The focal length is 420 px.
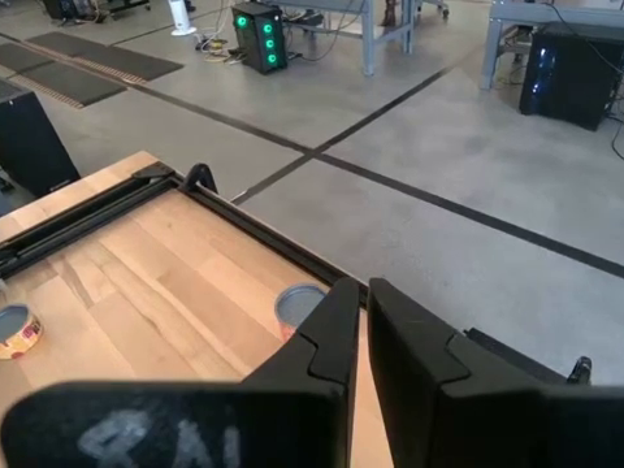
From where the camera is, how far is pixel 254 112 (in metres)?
3.159

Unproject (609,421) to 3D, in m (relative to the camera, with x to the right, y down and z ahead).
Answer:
(0.023, 0.015, 0.032)

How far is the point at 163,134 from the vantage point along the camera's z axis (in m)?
3.023

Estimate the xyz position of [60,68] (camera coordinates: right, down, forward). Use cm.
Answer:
(-269.4, -177.6, 444.7)

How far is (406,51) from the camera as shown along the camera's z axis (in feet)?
12.675

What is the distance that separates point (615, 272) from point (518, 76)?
2.060 m

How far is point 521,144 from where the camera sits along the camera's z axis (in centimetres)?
246.2

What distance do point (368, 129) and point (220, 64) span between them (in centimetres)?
208.1

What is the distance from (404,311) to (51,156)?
111.71 inches

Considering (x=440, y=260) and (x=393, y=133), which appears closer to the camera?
(x=440, y=260)

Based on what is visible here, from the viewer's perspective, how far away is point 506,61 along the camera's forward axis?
336.7cm

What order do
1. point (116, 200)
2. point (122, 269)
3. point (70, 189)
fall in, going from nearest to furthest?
point (122, 269), point (116, 200), point (70, 189)

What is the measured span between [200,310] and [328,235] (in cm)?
144.2

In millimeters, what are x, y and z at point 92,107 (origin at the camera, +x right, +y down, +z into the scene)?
(-1860, -1077, 3535)

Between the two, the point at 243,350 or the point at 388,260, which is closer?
the point at 243,350

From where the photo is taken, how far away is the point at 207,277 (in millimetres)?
601

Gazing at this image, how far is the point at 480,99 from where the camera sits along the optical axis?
116.77 inches

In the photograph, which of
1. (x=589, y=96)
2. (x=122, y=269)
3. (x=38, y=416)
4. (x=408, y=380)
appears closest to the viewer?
(x=38, y=416)

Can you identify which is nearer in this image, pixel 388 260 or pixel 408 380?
pixel 408 380

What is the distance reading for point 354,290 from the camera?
0.094 m

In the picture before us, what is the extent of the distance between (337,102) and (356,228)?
1513 mm

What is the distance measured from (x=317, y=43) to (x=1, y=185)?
3.087 metres

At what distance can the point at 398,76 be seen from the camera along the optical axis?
3440mm
